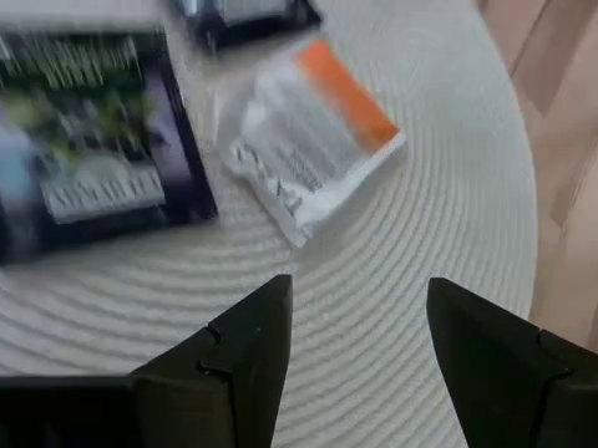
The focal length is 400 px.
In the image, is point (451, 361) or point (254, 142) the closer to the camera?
point (451, 361)

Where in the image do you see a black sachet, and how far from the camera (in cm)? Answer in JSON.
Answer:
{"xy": [74, 138], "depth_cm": 13.7}

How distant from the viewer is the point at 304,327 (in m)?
0.15

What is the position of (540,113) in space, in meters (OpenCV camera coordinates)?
(0.158, -0.072, 0.251)

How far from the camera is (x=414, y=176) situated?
0.632 feet

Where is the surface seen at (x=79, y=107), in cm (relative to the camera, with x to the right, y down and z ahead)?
(-7.3, -3.9, 14.0)

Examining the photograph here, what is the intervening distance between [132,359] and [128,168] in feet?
0.20

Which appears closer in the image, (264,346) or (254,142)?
(264,346)

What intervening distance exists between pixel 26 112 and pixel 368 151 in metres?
0.13

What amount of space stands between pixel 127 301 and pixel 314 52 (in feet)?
0.43

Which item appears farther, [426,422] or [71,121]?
[426,422]

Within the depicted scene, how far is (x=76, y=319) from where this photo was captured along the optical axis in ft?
0.41

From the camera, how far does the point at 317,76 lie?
18.0 centimetres

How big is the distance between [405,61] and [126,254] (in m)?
0.17

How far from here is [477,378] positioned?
0.251ft

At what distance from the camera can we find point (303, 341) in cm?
15.0

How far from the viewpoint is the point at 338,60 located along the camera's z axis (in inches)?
7.43

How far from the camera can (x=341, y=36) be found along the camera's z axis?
0.20m
